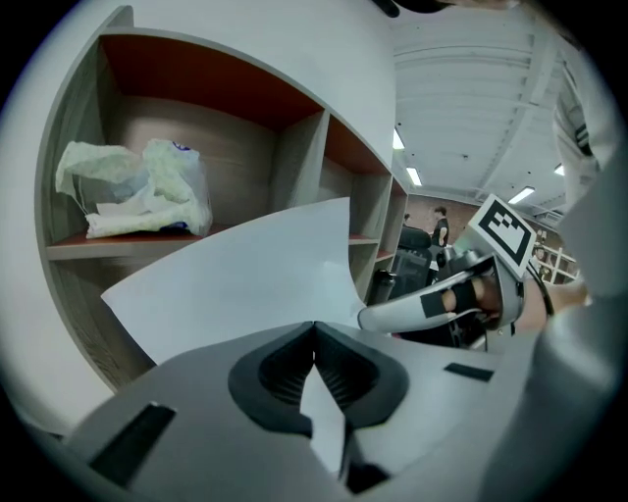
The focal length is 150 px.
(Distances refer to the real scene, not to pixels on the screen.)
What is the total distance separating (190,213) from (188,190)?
2.3 centimetres

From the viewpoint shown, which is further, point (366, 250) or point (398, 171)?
point (398, 171)

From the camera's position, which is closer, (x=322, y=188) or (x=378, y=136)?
(x=322, y=188)

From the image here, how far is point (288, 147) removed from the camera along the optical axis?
9.15 inches

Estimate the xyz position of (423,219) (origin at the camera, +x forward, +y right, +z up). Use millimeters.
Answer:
(4139, 3549, 1003)

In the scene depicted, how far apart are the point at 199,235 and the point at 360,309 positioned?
18.5 centimetres

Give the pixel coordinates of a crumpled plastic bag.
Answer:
(137,186)

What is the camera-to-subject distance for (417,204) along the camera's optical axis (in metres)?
4.24

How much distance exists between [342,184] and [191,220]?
1.432 feet

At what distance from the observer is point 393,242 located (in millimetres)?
631

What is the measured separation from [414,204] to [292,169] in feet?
17.99

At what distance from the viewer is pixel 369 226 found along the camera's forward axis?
0.46 meters

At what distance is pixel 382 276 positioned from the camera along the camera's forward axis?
549 millimetres

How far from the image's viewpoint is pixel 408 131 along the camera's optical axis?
1.93 meters

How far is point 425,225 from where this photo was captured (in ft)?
13.46

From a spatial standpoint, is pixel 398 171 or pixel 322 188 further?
pixel 398 171

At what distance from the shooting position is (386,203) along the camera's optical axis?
414mm

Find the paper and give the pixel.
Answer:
[245,288]

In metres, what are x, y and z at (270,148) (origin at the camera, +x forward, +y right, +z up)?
(0.263, -0.090, 0.209)
